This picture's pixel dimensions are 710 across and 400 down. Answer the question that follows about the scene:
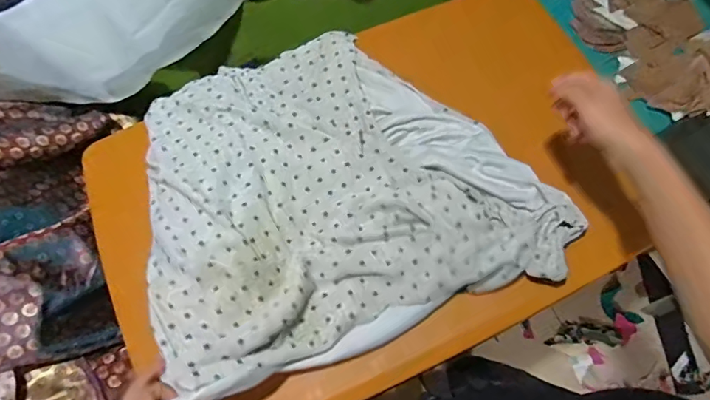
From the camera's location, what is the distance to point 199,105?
68.2 cm

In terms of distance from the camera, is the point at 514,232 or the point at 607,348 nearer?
the point at 514,232

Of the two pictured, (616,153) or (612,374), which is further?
(612,374)

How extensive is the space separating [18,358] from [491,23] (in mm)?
762

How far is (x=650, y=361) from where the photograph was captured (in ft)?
4.045

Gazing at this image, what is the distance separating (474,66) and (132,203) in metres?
0.543

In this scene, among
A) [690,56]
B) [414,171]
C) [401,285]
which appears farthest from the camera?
[690,56]

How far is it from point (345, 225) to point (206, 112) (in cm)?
25.1

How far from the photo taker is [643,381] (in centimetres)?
123.5

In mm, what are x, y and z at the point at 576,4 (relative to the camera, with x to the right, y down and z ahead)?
(410, -361, 884)

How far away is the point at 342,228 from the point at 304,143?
0.129 m

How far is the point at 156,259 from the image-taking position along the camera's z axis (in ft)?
1.860

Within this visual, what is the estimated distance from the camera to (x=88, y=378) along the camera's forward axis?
2.226 ft

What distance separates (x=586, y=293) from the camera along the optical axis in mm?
1286

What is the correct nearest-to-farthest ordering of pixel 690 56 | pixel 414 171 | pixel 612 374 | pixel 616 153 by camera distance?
pixel 616 153 → pixel 414 171 → pixel 690 56 → pixel 612 374

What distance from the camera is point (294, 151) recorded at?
0.648 metres

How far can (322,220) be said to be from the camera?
2.024ft

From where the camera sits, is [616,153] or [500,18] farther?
[500,18]

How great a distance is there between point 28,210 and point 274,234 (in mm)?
375

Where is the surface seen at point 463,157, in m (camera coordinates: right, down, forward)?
(0.144, -0.056, 0.638)

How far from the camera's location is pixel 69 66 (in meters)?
0.745

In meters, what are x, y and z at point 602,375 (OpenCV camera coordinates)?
(0.651, 0.460, 1.240)

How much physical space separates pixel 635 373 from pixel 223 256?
1178mm
